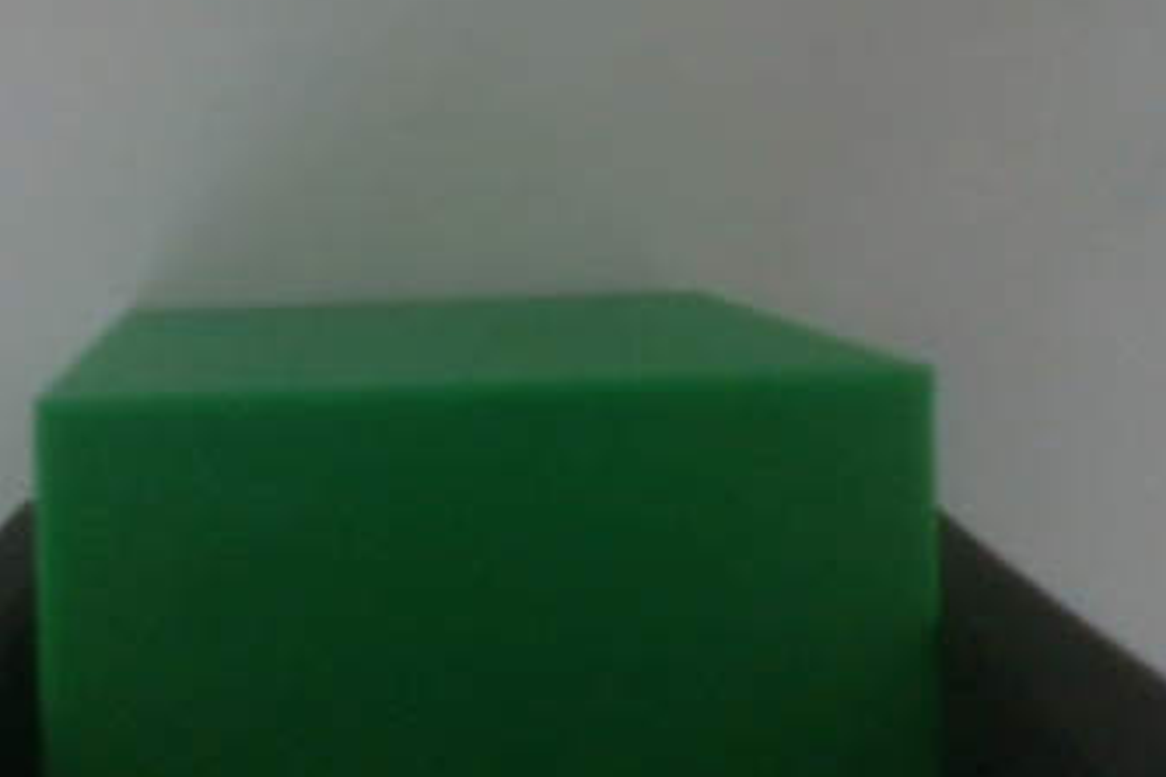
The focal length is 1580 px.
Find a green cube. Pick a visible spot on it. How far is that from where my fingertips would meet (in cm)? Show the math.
Where the fingertips would meet: at (484, 598), depth ≈ 11.9 cm
Green cube: at (491, 554), depth ≈ 9.0 cm
Ahead = object depth - fingertip depth = 9.0 - 11.9 = -2.9 cm
Right of the fingertips ≈ 0.0 cm
Down from the fingertips ≈ -0.9 cm
Straight-line distance = √(ahead² + right² + down²) = √((-2.9)² + 0.0² + (-0.9)²) = 3.0 cm
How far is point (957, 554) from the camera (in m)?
0.102
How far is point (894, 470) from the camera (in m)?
0.093
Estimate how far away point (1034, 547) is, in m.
0.146
